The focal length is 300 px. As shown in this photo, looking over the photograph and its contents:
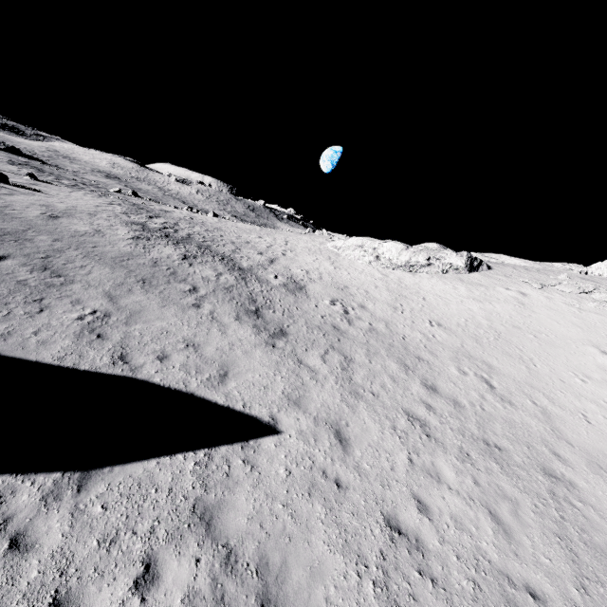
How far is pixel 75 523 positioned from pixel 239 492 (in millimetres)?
2791

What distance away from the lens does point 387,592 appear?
5410mm

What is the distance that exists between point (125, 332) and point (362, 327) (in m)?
10.6

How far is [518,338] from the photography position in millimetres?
17062

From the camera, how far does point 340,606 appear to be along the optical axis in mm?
5023

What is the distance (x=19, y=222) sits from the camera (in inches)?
598

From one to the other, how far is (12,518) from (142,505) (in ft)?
6.14

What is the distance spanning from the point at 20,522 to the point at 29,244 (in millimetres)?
12927

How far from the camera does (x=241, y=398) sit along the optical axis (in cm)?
891

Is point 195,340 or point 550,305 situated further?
point 550,305

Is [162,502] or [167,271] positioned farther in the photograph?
[167,271]

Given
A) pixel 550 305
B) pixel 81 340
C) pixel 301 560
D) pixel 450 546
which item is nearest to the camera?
pixel 301 560

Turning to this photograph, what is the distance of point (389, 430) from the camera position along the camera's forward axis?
9344 mm

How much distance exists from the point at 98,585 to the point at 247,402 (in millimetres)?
4758

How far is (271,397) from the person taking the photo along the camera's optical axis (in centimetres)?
929

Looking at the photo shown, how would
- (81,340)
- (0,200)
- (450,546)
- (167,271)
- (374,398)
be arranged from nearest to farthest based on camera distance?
(450,546) < (81,340) < (374,398) < (167,271) < (0,200)

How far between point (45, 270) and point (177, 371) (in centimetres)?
758

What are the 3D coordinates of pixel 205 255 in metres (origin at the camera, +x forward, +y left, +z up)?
(20.48, 6.63, 3.23)

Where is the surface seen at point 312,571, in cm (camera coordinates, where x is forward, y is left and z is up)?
(538, -16, -475)

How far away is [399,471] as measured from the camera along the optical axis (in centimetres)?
799

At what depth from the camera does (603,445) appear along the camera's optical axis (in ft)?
34.6

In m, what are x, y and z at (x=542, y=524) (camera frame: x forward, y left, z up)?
(7.48, -5.91, -5.44)
